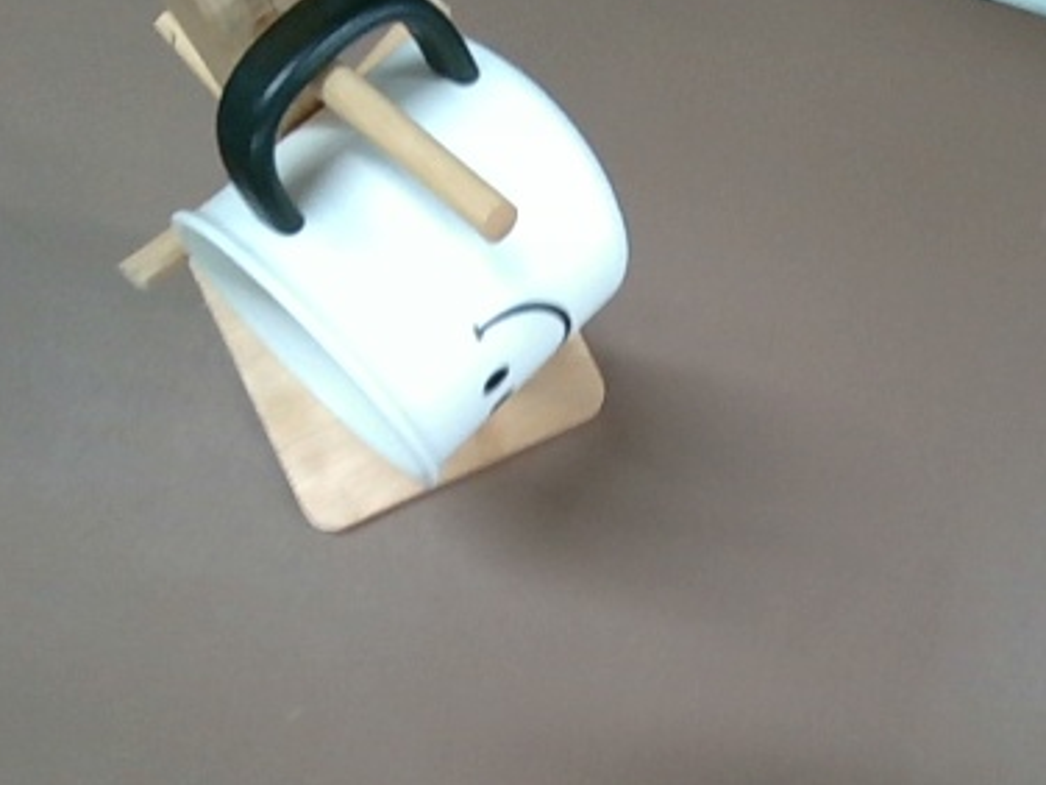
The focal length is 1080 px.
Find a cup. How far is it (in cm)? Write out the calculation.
Location: (413, 324)
Endpoints: (312, 121), (542, 363)
Size in the image = sqrt((542 - 312)**2 + (363 - 121)**2) = 334 px
Actual size ~ 8.2 cm
Depth = focal length * actual size / size in the image = 1080 * 8.2 / 334 = 26.5 cm
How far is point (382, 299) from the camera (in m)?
0.259
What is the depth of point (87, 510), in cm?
52.7
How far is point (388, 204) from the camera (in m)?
0.260
